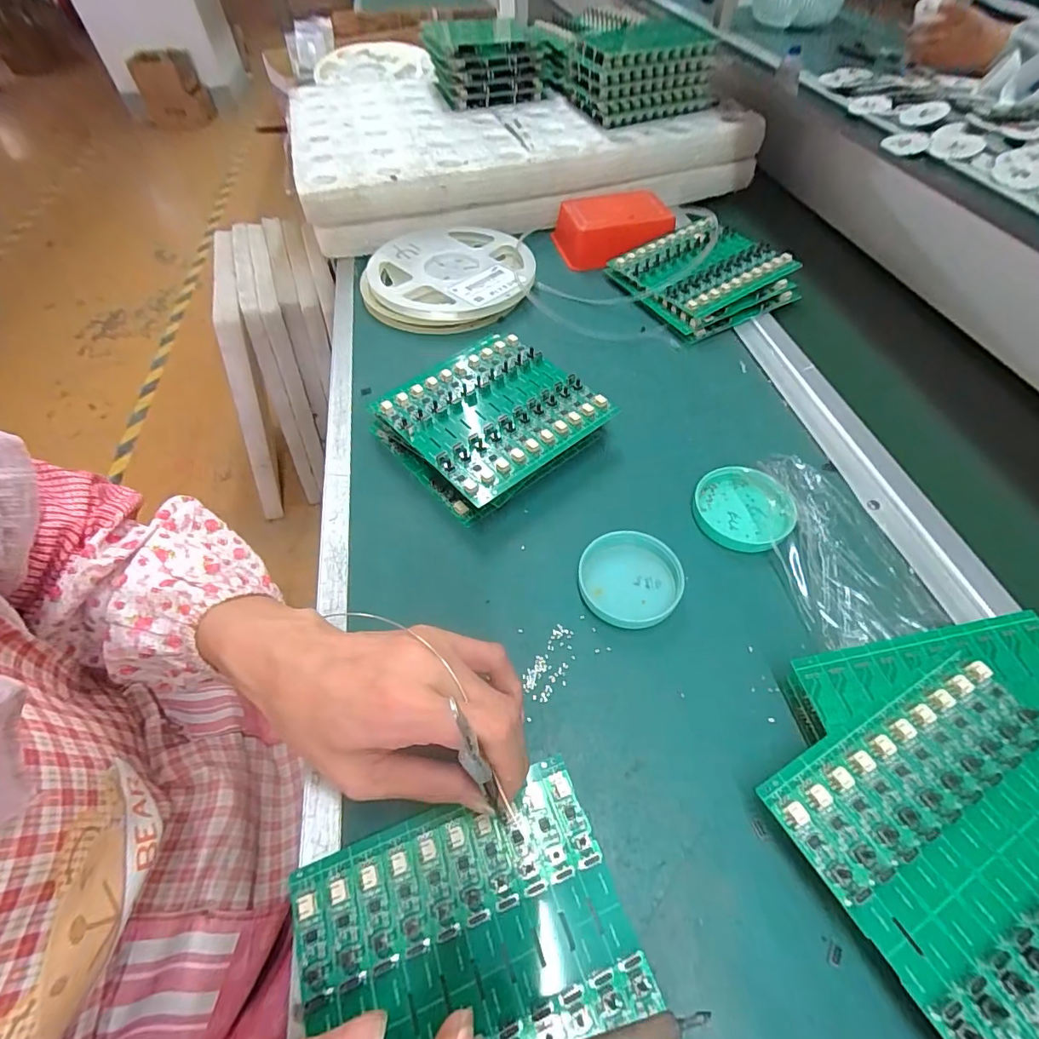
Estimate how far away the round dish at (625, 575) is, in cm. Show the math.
Edge pixels: (577, 580), (685, 580)
Physical span ≈ 6.9 cm
Apparent span = 685 - 577 = 108 px
Focal length ≈ 490 px
Depth = focal length · physical span / apparent span = 490 · 6.9 / 108 = 31.3 cm
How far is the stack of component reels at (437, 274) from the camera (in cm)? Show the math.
Edge pixels: (360, 281), (535, 281)
Physical span ≈ 18.9 cm
Apparent span = 535 - 360 = 175 px
Depth = focal length · physical span / apparent span = 490 · 18.9 / 175 = 52.9 cm
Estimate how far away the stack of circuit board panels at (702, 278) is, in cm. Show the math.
Edge pixels: (605, 273), (801, 266)
Physical span ≈ 20.1 cm
Apparent span = √((801 - 605)² + (273 - 266)²) = 196 px
Depth = focal length · physical span / apparent span = 490 · 20.1 / 196 = 50.2 cm
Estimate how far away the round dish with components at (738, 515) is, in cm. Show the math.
Edge pixels: (691, 509), (797, 509)
Physical span ≈ 7.4 cm
Apparent span = 797 - 691 = 106 px
Depth = focal length · physical span / apparent span = 490 · 7.4 / 106 = 34.2 cm
